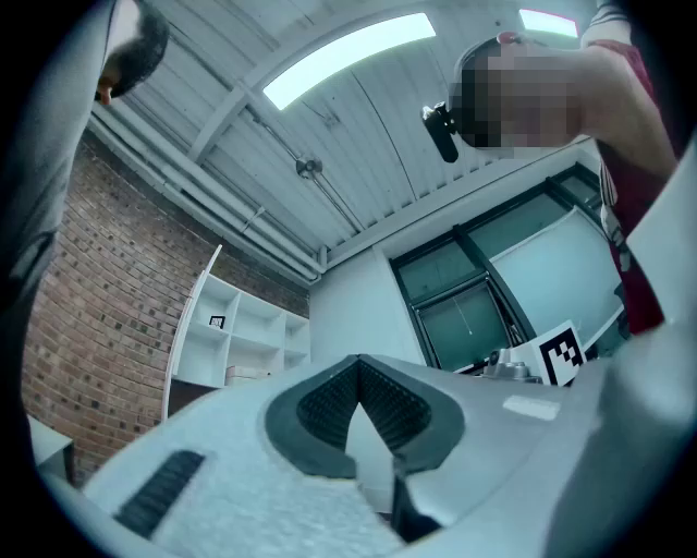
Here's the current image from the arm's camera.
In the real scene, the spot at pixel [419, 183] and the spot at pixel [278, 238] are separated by one hundred fifty-eight centimetres, point to point.
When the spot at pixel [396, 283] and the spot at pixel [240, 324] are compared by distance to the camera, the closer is the spot at pixel [240, 324].
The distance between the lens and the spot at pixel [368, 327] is one hundred fifty-one centimetres.
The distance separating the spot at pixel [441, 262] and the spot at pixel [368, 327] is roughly one hundred nineteen centimetres.
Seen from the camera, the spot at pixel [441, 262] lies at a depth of one hundred eighty-four centimetres.
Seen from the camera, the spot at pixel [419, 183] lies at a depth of one hundred fifty-eight centimetres.
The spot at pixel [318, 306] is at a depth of one hundred ninety-eight centimetres.
